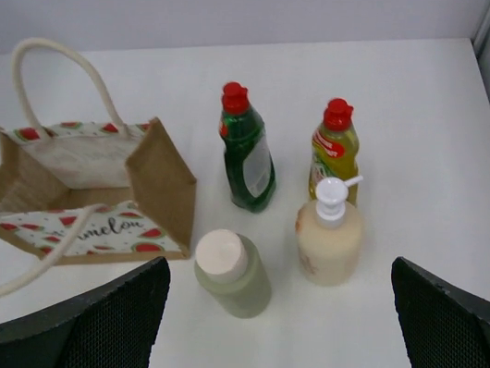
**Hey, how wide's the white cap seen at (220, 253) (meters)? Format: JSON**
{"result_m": 0.054}

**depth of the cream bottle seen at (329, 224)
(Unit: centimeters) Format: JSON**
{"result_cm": 36.9}

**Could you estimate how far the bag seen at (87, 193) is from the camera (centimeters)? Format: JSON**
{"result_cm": 58.4}

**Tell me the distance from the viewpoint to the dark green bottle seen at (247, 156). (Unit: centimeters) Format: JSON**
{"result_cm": 44.4}

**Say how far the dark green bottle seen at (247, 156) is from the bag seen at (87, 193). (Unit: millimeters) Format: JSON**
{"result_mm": 312}

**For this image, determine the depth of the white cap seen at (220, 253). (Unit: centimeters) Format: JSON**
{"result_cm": 35.3}

